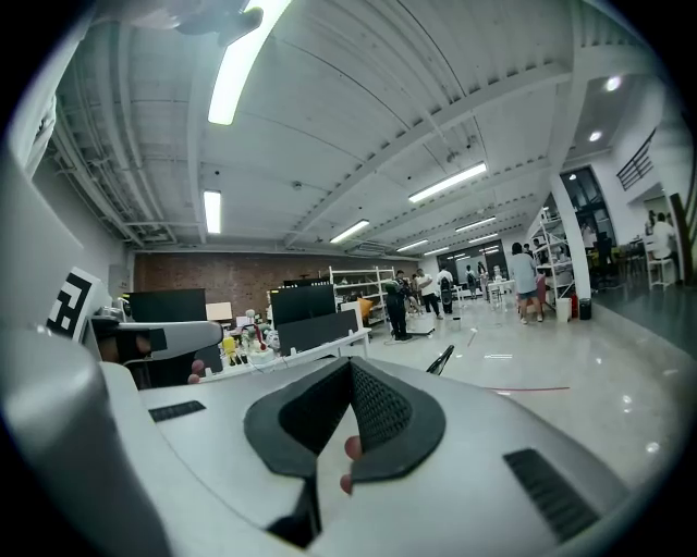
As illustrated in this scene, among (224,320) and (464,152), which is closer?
(464,152)

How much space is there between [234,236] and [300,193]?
7.029ft

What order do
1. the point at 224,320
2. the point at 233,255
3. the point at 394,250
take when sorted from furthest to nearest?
1. the point at 394,250
2. the point at 233,255
3. the point at 224,320

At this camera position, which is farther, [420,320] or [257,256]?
[257,256]

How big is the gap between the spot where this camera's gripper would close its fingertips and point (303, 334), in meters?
1.291

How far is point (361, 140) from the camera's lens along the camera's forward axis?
5.383 feet

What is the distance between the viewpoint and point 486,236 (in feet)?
15.092

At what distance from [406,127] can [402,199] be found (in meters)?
1.777

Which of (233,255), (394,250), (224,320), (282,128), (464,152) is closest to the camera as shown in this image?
(282,128)

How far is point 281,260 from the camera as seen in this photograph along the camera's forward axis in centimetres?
422.9

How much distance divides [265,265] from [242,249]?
70.1cm

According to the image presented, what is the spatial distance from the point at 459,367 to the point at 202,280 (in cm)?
496.5

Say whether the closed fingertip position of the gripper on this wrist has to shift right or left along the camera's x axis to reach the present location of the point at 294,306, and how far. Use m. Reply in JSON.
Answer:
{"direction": "left", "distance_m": 0.489}

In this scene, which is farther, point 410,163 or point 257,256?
point 257,256

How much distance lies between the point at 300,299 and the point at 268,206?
86.58 inches

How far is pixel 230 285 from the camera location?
331.2 centimetres

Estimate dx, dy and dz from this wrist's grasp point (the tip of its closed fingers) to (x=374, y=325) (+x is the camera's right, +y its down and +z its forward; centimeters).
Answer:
(72.6, 159.2, 519.9)

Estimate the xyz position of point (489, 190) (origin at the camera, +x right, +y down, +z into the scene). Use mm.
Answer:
(3167, -1981, 2889)

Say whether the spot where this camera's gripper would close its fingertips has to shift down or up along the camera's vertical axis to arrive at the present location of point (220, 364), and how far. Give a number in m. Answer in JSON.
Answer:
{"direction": "down", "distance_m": 0.532}

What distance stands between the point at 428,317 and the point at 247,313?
353.0cm

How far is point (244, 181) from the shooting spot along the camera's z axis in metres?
1.897

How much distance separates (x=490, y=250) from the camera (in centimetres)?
467.5

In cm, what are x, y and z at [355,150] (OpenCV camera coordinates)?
(4.0, -160.0, 179.1)

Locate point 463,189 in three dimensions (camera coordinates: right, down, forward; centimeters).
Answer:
(228.8, -179.1, 278.6)

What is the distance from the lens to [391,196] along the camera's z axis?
299.9 centimetres

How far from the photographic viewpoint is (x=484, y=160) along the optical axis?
1.893m

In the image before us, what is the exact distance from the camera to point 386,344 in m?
3.316
